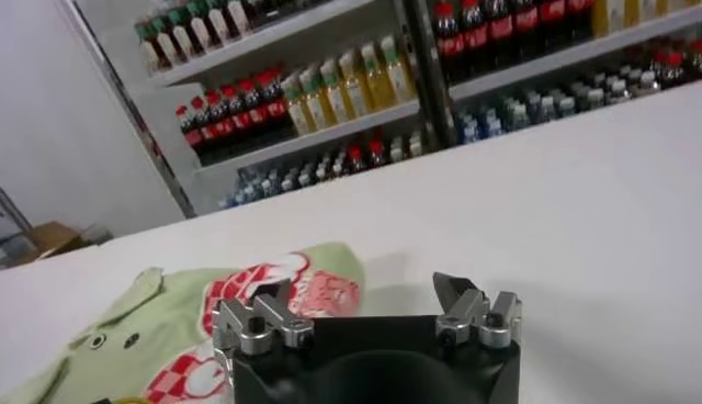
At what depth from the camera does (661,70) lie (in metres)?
1.041

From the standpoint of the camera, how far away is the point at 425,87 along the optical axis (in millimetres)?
1078

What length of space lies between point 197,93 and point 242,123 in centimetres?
51.8

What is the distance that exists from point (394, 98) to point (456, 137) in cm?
24.7

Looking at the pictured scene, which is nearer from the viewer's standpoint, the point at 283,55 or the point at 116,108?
the point at 283,55

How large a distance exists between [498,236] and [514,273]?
0.049 meters

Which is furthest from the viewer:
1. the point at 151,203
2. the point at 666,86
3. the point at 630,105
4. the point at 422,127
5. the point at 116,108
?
the point at 151,203

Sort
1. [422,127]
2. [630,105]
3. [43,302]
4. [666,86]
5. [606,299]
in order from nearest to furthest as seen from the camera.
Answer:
[606,299] → [630,105] → [43,302] → [666,86] → [422,127]

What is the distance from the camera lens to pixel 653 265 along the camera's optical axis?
0.749ft

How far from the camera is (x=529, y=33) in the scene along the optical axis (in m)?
1.061

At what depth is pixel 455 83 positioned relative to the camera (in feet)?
3.668

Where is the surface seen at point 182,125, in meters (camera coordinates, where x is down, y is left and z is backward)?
(-0.302, 0.646, -1.356)

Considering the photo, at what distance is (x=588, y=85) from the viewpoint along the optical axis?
3.807ft

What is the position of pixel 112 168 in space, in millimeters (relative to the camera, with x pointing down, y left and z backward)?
(-234, 1495, -2223)

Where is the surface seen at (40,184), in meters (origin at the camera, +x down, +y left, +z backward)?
(-0.141, 2.063, -2.360)

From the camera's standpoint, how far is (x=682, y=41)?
43.02 inches

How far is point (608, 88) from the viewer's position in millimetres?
1095

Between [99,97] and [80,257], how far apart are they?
179.4cm

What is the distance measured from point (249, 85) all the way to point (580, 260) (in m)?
1.236

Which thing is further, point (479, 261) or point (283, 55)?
point (283, 55)

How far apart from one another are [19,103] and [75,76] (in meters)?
0.449

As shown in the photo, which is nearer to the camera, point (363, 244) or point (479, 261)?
point (479, 261)

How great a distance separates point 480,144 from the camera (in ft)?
1.592
